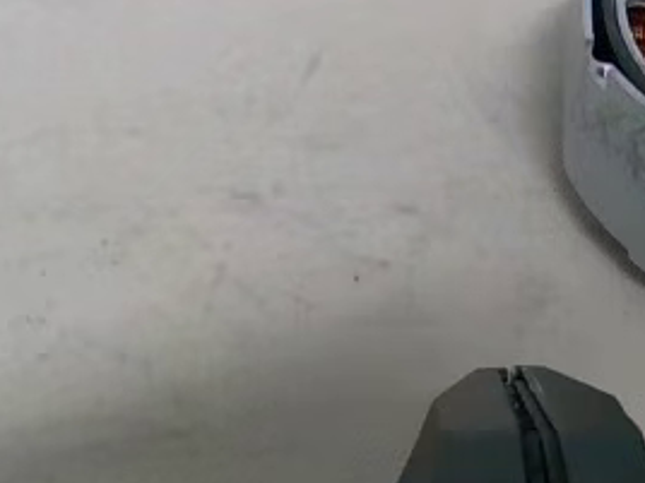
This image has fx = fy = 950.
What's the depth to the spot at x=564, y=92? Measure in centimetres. Its depth is about 14.8 cm.
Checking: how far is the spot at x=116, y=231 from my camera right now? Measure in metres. 0.146 m, roughly.
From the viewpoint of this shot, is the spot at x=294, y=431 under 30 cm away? yes
